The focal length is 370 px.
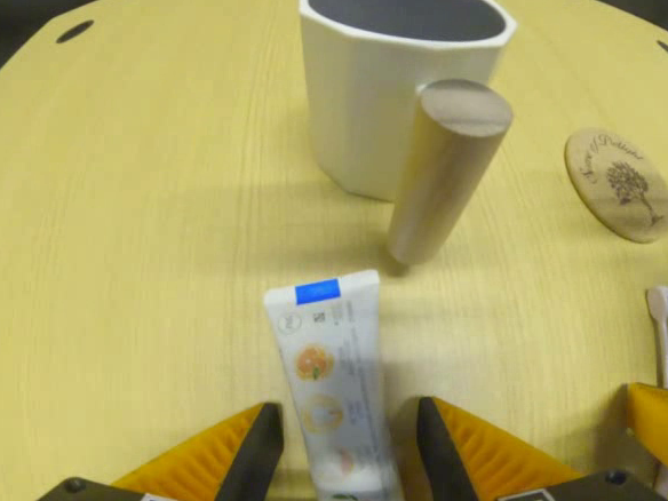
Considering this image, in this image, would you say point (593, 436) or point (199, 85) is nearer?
point (593, 436)

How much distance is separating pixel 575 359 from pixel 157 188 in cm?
23.9

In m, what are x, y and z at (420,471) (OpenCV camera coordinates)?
(0.036, 0.106, 0.123)

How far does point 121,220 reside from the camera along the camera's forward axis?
0.17 metres

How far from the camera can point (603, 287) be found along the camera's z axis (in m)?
0.15

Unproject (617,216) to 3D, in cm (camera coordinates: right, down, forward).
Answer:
(16.3, -2.3, 16.3)

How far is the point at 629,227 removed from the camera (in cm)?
16.0

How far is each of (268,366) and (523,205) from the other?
0.504 ft

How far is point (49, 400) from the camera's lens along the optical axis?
135 mm

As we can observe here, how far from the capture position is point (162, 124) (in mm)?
193

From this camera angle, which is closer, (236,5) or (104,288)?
(104,288)

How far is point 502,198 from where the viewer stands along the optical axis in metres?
0.17

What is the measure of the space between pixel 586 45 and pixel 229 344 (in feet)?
1.33

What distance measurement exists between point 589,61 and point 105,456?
1.546ft

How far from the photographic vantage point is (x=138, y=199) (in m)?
0.18

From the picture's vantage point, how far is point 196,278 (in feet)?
0.53

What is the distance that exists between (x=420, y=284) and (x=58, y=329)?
0.19m

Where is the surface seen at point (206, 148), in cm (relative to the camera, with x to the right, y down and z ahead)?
(-7.1, -6.5, 18.5)

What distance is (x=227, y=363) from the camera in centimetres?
14.8

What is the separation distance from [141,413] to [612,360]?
238 mm

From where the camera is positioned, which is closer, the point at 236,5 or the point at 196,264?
the point at 196,264
